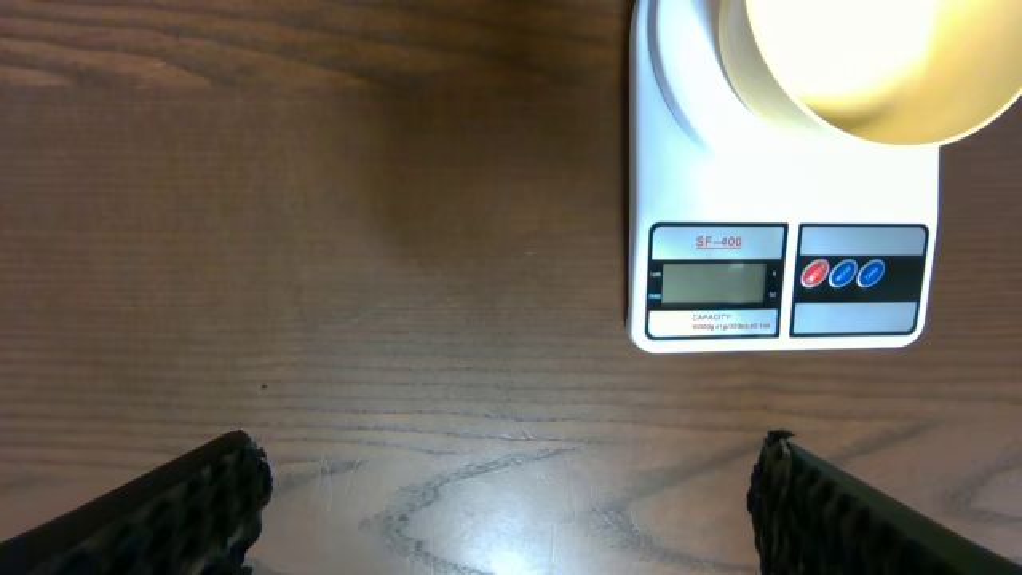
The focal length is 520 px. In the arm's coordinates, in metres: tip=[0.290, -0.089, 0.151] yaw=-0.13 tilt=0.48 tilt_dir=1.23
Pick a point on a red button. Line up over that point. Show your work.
Red button: at (815, 273)
Spot straight below the gripper: (478, 359)
Gap right in the picture ≈ 0.161 m
Gap up in the picture ≈ 0.042 m
Picture right, in the arm's axes = (cos(yaw), sin(yaw)) = (cos(-0.13), sin(-0.13)) = (0.992, -0.130)
Picture up, in the arm's axes = (-sin(yaw), cos(yaw)) = (0.130, 0.992)
Move = gap right · picture right + gap up · picture up = 0.161 · (0.992, -0.130) + 0.042 · (0.130, 0.992) = (0.165, 0.021) m
New position = tip + move = (0.290, -0.089) + (0.165, 0.021) = (0.455, -0.068) m
Distance to move = √(0.165² + 0.021²) = 0.166 m
Lined up before the move (within 0.02 m)? 0.166 ≥ 0.02, so no
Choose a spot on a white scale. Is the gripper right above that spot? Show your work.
White scale: at (786, 224)
Spot straight below the gripper: (478, 359)
Gap right in the picture ≈ 0.144 m
Gap up in the picture ≈ 0.065 m
Picture right, in the arm's axes = (cos(yaw), sin(yaw)) = (cos(-0.13), sin(-0.13)) = (0.992, -0.130)
Picture up, in the arm's axes = (-sin(yaw), cos(yaw)) = (0.130, 0.992)
Move = gap right · picture right + gap up · picture up = 0.144 · (0.992, -0.130) + 0.065 · (0.130, 0.992) = (0.151, 0.046) m
New position = tip + move = (0.290, -0.089) + (0.151, 0.046) = (0.441, -0.043) m
Distance to move = √(0.151² + 0.046²) = 0.158 m
Lined up (within 0.02 m)? 0.158 ≥ 0.02, so no
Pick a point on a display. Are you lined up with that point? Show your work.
Display: at (725, 281)
Spot straight below the gripper: (478, 359)
Gap right in the picture ≈ 0.116 m
Gap up in the picture ≈ 0.038 m
Picture right, in the arm's axes = (cos(yaw), sin(yaw)) = (cos(-0.13), sin(-0.13)) = (0.992, -0.130)
Picture up, in the arm's axes = (-sin(yaw), cos(yaw)) = (0.130, 0.992)
Move = gap right · picture right + gap up · picture up = 0.116 · (0.992, -0.130) + 0.038 · (0.130, 0.992) = (0.120, 0.023) m
New position = tip + move = (0.290, -0.089) + (0.120, 0.023) = (0.410, -0.066) m
Distance to move = √(0.120² + 0.023²) = 0.122 m
Lined up (within 0.02 m)? 0.122 ≥ 0.02, so no
